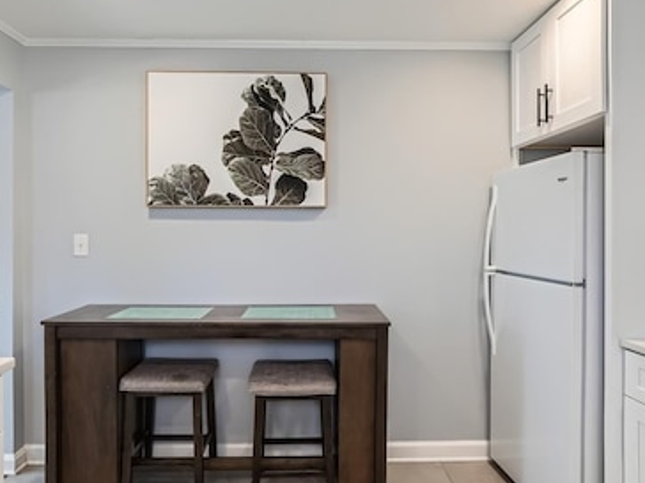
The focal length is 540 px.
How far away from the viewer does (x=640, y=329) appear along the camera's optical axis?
210cm

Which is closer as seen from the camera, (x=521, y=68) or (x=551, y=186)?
(x=551, y=186)

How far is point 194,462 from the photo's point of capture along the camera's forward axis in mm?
2589

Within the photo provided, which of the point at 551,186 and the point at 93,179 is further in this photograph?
the point at 93,179

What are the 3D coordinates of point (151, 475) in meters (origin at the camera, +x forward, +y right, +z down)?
(2.90, -0.92, 1.26)

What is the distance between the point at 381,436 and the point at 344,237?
107 cm

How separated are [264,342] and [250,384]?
19.5 inches

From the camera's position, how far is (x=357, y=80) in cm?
303

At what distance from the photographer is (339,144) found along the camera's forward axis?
3030 millimetres

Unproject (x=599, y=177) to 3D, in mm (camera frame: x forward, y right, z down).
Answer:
(2139, 1088, -250)

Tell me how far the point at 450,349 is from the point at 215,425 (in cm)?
137

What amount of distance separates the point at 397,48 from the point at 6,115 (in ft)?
7.08

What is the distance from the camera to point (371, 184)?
3040 millimetres

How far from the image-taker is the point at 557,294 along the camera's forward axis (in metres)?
2.24

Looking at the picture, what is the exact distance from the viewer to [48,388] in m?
2.44

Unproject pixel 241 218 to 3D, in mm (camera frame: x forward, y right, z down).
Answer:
(3016, -452, -129)

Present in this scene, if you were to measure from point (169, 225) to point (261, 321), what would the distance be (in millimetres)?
898

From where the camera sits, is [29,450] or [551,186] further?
[29,450]

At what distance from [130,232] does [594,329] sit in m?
2.34

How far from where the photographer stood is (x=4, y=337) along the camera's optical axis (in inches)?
113

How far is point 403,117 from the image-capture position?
120 inches
